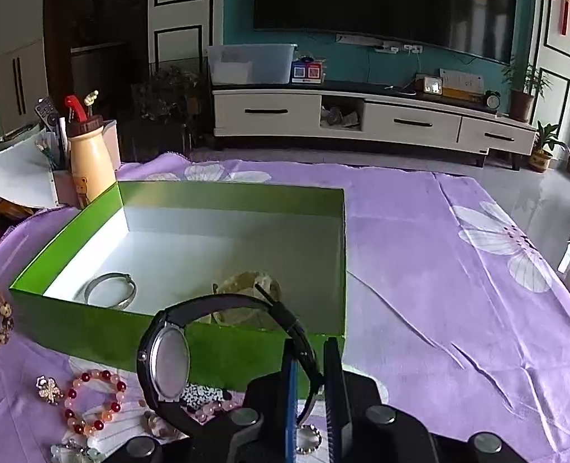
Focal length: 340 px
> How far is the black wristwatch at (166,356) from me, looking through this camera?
4.7 inches
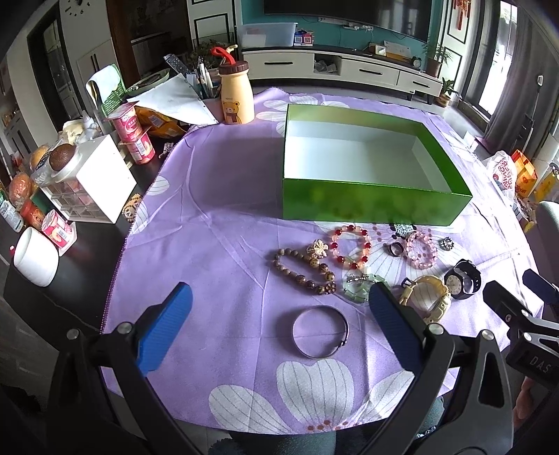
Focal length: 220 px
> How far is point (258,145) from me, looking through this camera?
15.0 inches
